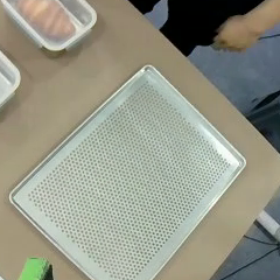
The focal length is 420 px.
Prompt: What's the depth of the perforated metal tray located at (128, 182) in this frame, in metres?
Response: ~0.827 metres.

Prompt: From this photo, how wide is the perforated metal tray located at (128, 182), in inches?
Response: ~15.9 inches.

